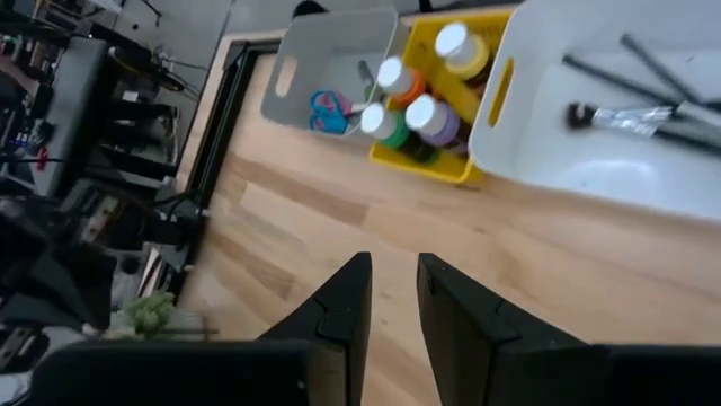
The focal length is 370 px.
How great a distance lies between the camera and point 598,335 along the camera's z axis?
27.4 centimetres

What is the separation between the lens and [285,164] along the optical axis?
0.56 meters

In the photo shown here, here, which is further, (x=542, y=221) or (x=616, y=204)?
(x=542, y=221)

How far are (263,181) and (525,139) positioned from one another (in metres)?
0.41

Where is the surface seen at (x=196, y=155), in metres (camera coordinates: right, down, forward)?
(-0.327, -0.098, 0.727)

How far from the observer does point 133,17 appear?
3915 millimetres

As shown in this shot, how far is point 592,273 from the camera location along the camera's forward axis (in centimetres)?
28.4

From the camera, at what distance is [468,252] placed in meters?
0.35

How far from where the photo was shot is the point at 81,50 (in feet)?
3.49

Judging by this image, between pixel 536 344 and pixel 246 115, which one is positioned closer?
pixel 536 344

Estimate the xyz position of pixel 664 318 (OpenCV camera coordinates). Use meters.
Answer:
(0.212, 0.080, 0.252)

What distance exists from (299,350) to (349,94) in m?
0.49

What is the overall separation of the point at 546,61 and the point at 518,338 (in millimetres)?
336

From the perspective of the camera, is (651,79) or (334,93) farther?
(334,93)

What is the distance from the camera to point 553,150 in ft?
1.04

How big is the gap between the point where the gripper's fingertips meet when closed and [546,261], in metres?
0.25

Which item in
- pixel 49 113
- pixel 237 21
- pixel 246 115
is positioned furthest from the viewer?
pixel 237 21

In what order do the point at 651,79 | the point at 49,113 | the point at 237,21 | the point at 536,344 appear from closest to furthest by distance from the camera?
1. the point at 536,344
2. the point at 651,79
3. the point at 49,113
4. the point at 237,21

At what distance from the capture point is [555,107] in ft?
1.05

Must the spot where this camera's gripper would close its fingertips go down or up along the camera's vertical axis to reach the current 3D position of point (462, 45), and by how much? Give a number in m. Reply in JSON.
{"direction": "up", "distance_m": 0.142}

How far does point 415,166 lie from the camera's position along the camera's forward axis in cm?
37.1

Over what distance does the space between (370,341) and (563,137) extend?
0.28 meters

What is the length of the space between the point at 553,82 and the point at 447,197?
0.14 metres

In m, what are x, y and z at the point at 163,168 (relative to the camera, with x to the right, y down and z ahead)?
(-0.850, -0.154, 1.571)

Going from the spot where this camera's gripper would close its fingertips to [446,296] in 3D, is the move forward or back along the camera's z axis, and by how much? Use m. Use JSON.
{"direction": "back", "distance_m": 0.031}

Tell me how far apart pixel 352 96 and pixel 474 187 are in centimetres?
22.3

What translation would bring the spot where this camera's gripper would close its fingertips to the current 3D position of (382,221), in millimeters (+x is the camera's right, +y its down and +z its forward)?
(15, 2, 316)
